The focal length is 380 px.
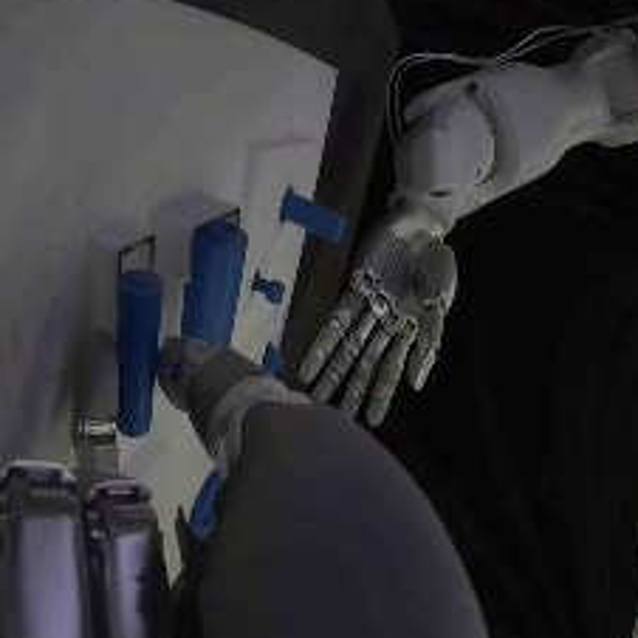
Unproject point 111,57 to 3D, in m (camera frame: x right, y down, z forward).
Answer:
(-0.059, -0.072, 0.104)

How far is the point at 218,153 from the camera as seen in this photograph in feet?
0.604

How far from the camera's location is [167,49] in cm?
12.9

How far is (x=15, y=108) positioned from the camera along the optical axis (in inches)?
2.95

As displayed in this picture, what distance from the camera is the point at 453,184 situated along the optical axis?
0.400m

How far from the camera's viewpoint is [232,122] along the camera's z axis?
7.49 inches

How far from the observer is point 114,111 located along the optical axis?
111mm

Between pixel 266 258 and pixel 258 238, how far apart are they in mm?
30

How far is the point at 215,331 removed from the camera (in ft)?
0.543

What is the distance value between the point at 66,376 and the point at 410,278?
35.3 centimetres

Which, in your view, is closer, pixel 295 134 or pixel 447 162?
pixel 295 134

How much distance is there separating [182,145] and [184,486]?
0.199 metres

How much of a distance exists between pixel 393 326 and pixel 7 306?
0.356 m

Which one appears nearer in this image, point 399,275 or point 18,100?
point 18,100

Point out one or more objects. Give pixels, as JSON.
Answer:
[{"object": "blue cylinder", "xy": [136, 359]}]

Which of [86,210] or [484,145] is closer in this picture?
[86,210]

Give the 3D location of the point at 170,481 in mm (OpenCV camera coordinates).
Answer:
(-95, 85, 227)

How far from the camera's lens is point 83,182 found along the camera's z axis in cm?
10.5
